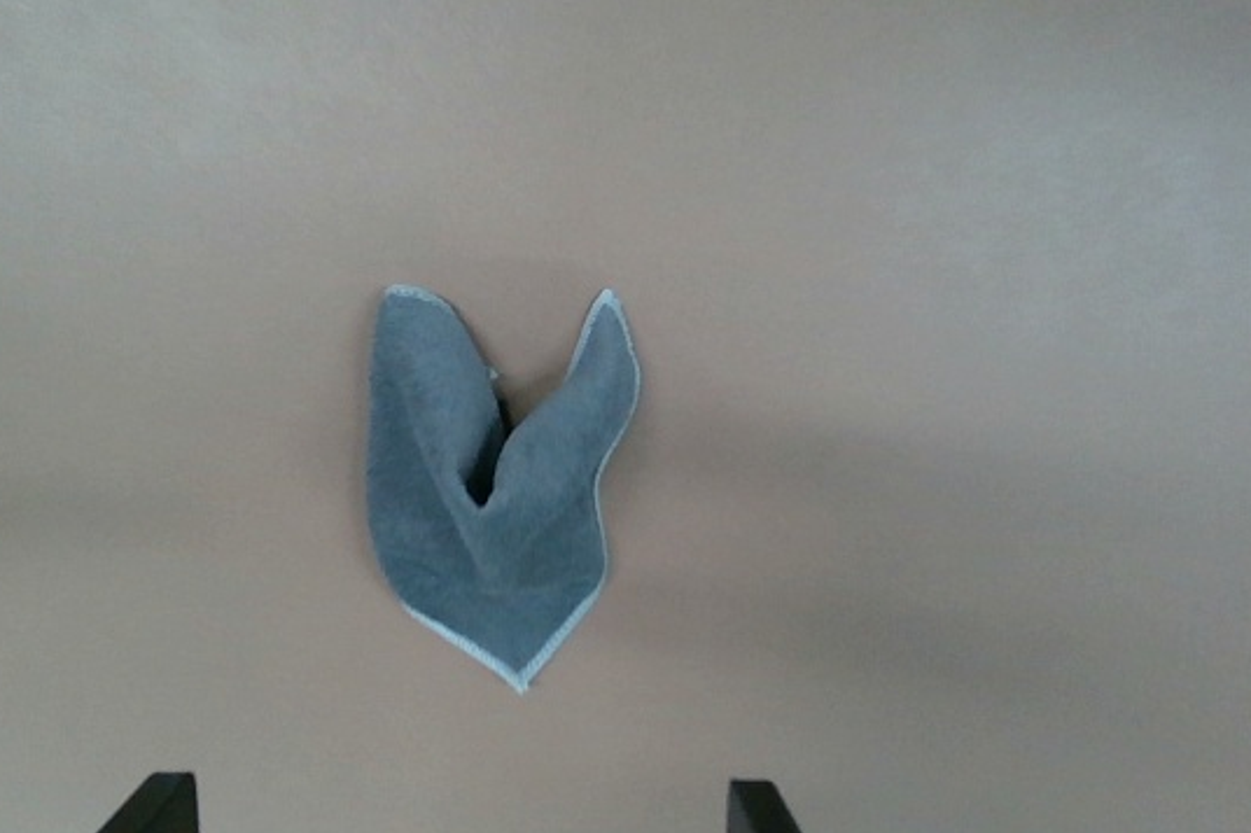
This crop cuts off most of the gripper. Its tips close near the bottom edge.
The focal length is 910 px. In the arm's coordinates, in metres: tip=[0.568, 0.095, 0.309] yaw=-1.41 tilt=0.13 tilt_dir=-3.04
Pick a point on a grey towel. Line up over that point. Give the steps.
Grey towel: at (486, 516)
Spot straight below the gripper: (504, 468)
Error right in the image ≈ -0.008 m
Error up in the image ≈ -0.016 m
Image right, in the arm's axes = (cos(yaw), sin(yaw)) = (cos(-1.41), sin(-1.41)) = (0.160, -0.987)
Image up, in the arm's axes = (-sin(yaw), cos(yaw)) = (0.987, 0.160)
Move = error right × image right + error up × image up = -0.008 × (0.160, -0.987) + (-0.016) × (0.987, 0.160) = (-0.017, 0.005) m
Goal = tip + move = (0.568, 0.095) + (-0.017, 0.005) = (0.551, 0.100) m
Length of the move = √((-0.017)² + 0.005²) = 0.018 m
Lined up before the move (within 0.02 m)? 0.018 < 0.02, so yes
